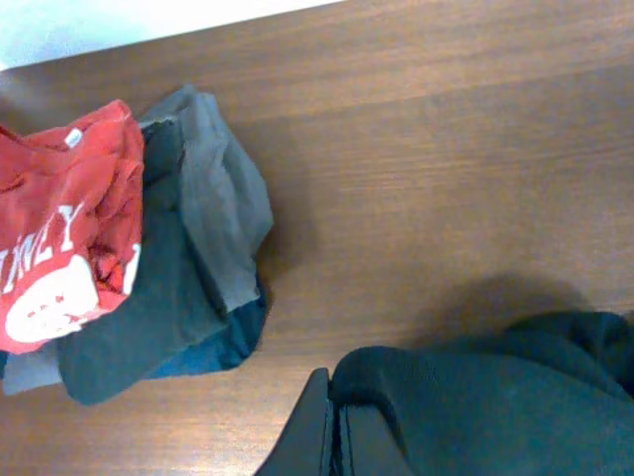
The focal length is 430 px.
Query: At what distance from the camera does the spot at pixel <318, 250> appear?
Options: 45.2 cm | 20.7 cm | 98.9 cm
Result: 45.2 cm
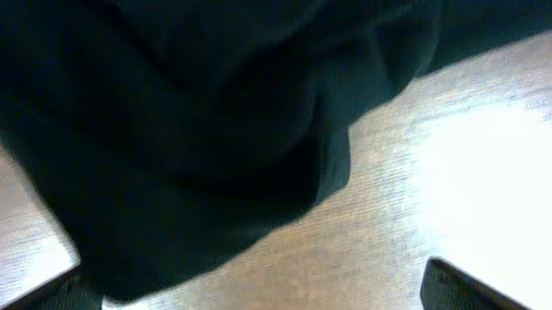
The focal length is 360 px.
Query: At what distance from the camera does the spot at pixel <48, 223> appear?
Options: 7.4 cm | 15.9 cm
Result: 15.9 cm
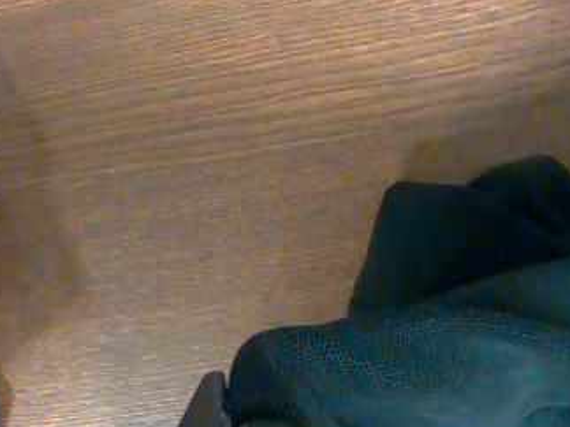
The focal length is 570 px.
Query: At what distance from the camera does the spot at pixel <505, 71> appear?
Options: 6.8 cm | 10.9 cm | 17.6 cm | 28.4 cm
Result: 28.4 cm
